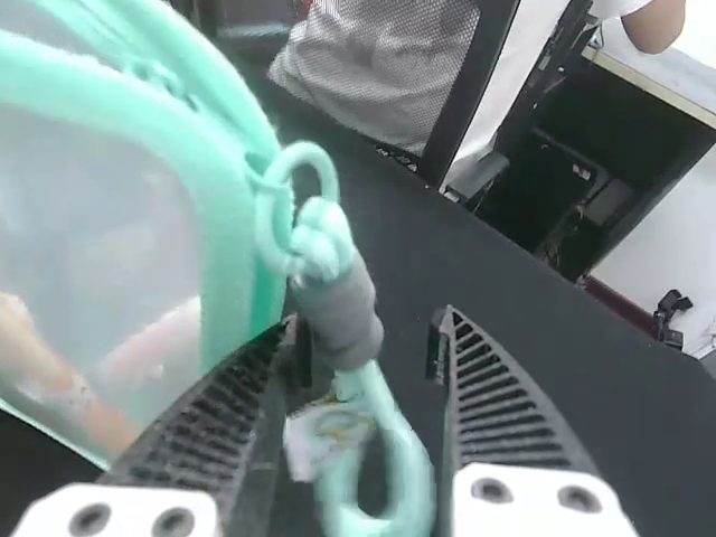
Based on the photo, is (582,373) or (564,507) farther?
(582,373)

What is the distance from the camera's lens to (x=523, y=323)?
394 mm

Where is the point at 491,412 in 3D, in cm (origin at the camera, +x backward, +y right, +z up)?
(-9.6, 2.7, -2.8)

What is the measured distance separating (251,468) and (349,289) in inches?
1.76

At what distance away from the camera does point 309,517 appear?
0.248 meters

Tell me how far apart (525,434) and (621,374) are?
0.348 m

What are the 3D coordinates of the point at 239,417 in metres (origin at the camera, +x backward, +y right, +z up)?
(-0.094, -0.020, -0.029)

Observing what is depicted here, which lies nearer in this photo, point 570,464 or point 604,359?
point 570,464

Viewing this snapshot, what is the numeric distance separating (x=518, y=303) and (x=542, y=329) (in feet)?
0.088

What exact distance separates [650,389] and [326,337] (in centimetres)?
35.9

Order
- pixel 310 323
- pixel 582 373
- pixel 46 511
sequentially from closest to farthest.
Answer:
pixel 46 511, pixel 310 323, pixel 582 373

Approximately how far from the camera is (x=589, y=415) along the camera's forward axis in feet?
1.137

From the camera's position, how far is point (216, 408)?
0.310 ft

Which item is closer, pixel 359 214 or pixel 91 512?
pixel 91 512

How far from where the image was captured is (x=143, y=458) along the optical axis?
0.084 metres

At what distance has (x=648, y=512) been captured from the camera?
1.002 ft

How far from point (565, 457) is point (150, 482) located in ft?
0.221

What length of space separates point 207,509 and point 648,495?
1.105 feet

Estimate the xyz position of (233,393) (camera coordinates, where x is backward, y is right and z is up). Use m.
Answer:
(-0.100, -0.023, -0.026)

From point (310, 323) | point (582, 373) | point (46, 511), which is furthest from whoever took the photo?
point (582, 373)

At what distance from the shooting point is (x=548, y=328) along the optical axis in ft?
1.306

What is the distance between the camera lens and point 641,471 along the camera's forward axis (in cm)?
32.6

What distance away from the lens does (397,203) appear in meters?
0.459
